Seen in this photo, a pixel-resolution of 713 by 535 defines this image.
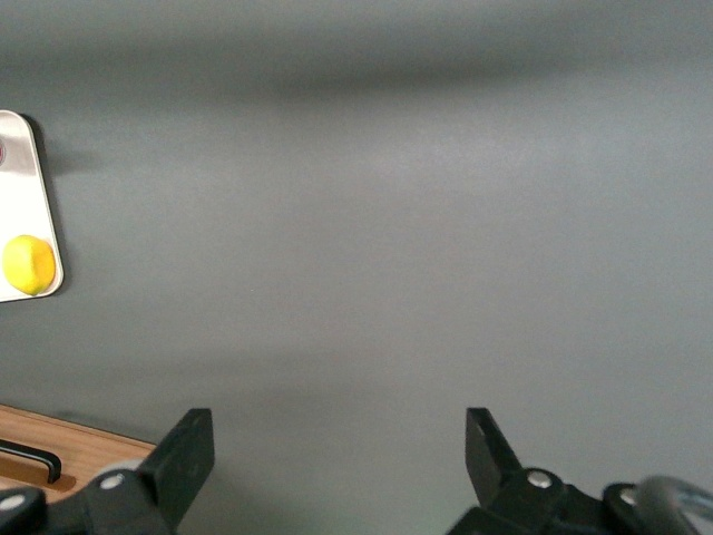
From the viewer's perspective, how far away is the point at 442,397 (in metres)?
0.64

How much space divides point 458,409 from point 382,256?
0.25 meters

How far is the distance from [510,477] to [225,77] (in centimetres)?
59.2

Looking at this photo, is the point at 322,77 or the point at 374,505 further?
the point at 374,505

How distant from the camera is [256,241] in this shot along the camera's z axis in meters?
0.61

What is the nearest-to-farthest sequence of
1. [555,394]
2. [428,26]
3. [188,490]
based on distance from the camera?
[188,490] < [428,26] < [555,394]

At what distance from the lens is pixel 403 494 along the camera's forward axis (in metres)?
0.67

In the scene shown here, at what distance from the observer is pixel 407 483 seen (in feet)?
2.18

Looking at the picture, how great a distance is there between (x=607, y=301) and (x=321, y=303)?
397 millimetres

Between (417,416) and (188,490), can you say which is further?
(417,416)

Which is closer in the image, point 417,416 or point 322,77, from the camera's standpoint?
point 322,77

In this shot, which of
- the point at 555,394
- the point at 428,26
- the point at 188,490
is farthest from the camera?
the point at 555,394

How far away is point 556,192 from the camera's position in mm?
590

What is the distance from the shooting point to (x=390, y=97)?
577mm

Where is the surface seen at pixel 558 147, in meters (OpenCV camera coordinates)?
(0.256, -0.153, 0.581)

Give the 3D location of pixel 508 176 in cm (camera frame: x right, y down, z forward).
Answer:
(19.3, -11.7, 58.9)

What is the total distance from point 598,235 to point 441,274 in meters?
0.22

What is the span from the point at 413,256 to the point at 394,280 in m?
0.04

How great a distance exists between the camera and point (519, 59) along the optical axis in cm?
56.6

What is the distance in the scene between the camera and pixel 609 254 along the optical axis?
605 millimetres

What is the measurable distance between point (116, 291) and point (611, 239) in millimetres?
684

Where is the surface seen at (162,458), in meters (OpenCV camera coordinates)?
(-0.050, 0.048, 0.111)

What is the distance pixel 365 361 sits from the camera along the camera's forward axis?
63.3 centimetres
